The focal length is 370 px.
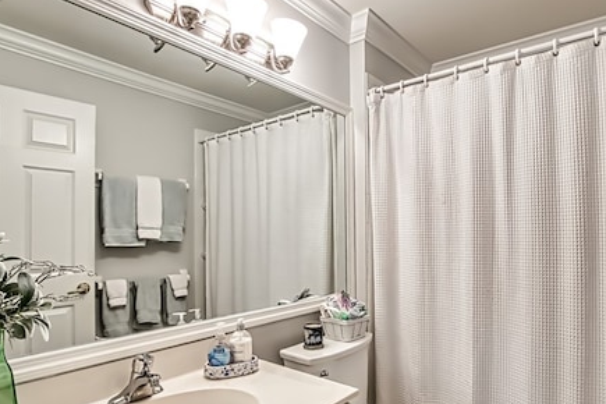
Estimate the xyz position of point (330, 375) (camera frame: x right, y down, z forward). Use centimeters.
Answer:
(12, 73, 150)

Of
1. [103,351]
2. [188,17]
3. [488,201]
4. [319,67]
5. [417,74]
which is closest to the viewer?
[103,351]

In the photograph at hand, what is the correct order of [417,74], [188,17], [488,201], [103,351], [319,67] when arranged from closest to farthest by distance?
[103,351] → [188,17] → [488,201] → [319,67] → [417,74]

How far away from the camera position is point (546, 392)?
1.35 m

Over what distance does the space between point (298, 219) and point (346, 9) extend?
1.08 m

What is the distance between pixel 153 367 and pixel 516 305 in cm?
140

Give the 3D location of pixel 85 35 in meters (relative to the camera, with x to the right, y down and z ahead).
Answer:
(-0.62, -0.47, 1.21)

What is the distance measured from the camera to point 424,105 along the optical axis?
1830mm

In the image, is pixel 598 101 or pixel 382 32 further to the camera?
pixel 382 32

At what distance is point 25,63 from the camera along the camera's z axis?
111 centimetres

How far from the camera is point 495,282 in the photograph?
5.05ft

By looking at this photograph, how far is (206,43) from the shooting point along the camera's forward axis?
1438mm

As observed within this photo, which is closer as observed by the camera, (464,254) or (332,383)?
(332,383)

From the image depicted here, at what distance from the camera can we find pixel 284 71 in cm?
169

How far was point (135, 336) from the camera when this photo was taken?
118 centimetres

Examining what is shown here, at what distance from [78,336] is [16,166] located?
1.58 ft

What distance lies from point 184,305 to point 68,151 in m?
0.59

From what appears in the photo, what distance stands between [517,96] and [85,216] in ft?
5.43

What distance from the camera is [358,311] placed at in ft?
5.51

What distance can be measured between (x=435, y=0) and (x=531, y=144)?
0.87 meters

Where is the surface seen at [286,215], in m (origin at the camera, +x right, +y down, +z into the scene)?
(-0.07, 0.07, 1.83)

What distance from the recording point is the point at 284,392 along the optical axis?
3.54 ft

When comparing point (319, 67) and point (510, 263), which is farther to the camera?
point (319, 67)
